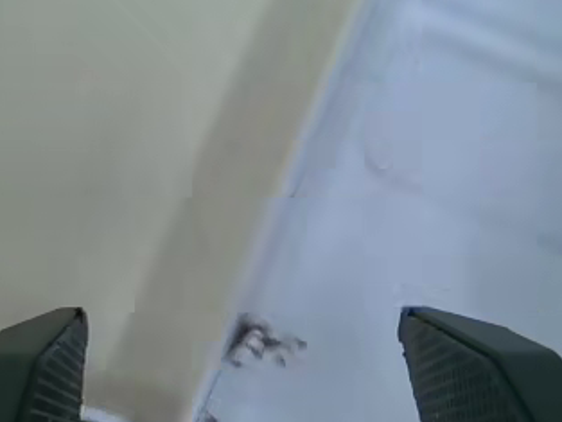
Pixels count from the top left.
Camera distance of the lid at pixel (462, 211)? 19.7 cm
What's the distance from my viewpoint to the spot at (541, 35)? 21.6 cm
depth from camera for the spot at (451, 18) 21.4 cm
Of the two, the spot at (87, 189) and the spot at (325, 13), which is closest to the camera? the spot at (87, 189)
